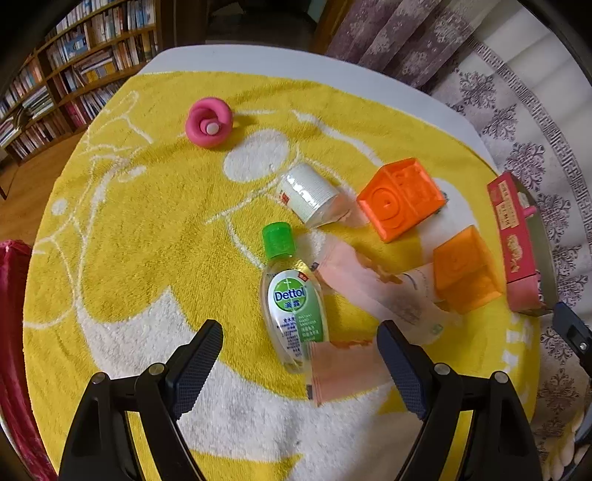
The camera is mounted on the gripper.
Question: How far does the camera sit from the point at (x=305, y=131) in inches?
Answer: 8.5 inches

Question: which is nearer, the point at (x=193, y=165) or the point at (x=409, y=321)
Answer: The point at (x=409, y=321)

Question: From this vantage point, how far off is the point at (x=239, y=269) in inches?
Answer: 6.4 inches

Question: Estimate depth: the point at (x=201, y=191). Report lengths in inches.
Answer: 6.8 inches

